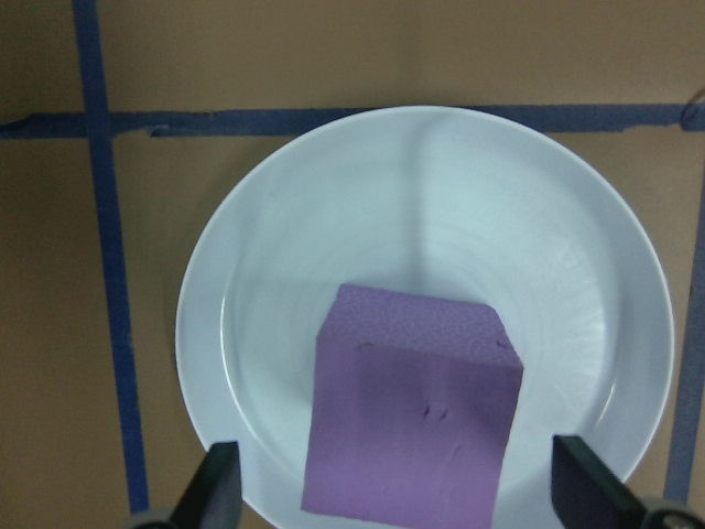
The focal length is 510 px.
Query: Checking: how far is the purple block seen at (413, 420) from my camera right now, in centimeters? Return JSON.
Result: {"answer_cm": 15.4}
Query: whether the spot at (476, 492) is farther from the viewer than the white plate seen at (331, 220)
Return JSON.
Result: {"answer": false}
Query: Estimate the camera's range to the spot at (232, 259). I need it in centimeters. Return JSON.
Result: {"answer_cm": 20.4}
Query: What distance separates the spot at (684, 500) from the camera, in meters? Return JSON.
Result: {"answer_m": 0.222}
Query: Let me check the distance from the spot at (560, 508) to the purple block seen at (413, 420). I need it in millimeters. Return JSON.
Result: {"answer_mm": 46}
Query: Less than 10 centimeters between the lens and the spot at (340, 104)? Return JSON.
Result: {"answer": false}
